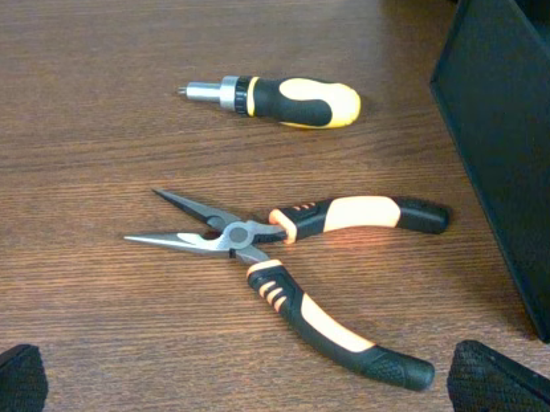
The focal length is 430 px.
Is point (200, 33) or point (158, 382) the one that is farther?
point (200, 33)

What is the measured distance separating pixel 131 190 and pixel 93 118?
0.229ft

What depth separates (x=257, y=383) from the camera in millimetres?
190

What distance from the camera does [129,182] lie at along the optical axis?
0.827ft

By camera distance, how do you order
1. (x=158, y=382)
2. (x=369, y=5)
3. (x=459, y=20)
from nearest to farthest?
(x=158, y=382)
(x=459, y=20)
(x=369, y=5)

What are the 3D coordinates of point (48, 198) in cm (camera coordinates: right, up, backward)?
(-13.3, 0.5, -24.4)

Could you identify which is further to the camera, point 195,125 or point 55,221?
point 195,125

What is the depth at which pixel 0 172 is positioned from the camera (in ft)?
0.835

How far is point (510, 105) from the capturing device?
22.0 cm

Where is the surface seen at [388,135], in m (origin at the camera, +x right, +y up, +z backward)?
(0.071, 0.044, -0.275)

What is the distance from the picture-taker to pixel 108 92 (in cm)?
29.6

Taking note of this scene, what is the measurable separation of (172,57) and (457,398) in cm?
29.4

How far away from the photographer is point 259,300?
0.212 m

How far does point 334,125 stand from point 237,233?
9.3 centimetres

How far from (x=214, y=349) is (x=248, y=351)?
0.016 meters

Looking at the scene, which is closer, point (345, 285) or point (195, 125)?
point (345, 285)

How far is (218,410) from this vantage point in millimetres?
183

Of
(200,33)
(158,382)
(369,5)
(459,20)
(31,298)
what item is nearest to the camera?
(158,382)

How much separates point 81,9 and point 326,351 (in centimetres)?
33.8

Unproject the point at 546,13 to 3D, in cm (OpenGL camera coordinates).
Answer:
(16.0, 11.3, -26.3)

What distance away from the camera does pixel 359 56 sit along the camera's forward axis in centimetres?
32.0

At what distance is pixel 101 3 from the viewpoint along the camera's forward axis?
359mm

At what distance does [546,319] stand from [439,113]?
0.470 ft
